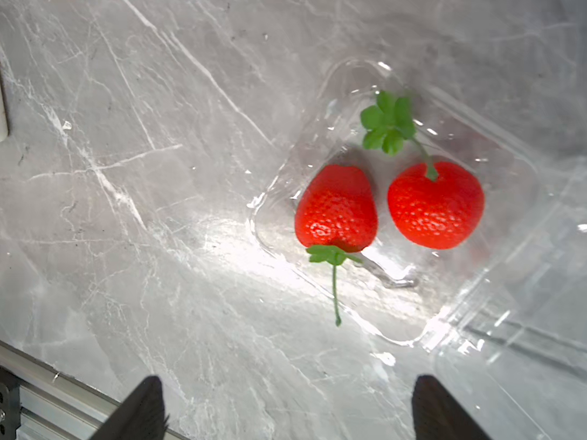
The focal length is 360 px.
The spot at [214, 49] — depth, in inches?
It's roughly 7.7 inches from the lens.
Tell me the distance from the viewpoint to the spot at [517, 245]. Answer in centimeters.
Maybe 17.8 centimeters.
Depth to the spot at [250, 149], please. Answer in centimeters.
Close to 20.6 centimeters.
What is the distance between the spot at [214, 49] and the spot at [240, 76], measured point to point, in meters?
Just about 0.021 meters.
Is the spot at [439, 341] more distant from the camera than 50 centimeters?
Nope
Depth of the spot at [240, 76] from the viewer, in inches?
7.7 inches from the camera.
